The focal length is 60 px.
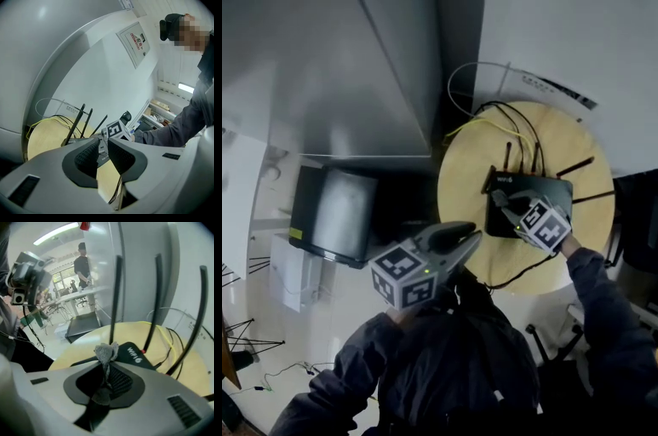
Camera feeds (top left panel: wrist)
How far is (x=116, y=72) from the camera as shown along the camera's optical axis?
0.62 metres

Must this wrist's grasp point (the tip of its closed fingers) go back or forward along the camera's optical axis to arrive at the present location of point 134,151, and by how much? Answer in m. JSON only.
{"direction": "back", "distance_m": 0.053}

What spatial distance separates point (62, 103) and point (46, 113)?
173 millimetres

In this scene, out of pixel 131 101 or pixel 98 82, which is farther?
pixel 131 101

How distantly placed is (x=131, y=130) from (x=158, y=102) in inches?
49.72

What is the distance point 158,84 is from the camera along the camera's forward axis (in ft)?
7.06

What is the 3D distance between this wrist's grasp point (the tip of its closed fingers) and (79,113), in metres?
0.12

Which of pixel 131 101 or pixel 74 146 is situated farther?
pixel 131 101

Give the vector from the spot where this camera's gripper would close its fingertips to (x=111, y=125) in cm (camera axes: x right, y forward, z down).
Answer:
(1.1, 12.1, 1.6)

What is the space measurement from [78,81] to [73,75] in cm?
6.1

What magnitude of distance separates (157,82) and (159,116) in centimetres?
134.8

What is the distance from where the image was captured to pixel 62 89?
0.42 metres

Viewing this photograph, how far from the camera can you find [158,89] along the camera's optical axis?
2.44m

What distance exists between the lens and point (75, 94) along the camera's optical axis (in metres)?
0.49

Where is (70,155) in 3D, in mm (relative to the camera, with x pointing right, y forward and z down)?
(-39, 51, 51)

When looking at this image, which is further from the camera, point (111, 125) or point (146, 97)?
point (146, 97)

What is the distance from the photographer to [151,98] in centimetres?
220.9

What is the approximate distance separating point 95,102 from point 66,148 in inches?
23.20

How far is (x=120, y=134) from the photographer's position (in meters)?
0.18

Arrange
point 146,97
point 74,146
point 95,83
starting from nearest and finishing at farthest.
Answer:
1. point 74,146
2. point 95,83
3. point 146,97

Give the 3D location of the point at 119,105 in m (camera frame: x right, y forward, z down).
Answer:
(0.165, 0.866, -0.026)

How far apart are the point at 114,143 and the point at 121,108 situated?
86.9cm

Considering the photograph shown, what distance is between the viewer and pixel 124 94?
840mm

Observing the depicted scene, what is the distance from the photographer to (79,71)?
42.8 cm

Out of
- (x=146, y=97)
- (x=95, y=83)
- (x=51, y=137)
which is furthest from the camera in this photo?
(x=146, y=97)

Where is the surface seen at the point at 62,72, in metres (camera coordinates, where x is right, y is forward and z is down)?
(-0.332, 0.372, -0.255)

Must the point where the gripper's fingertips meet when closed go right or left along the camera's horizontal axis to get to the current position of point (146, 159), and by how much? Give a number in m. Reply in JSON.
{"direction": "right", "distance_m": 0.033}
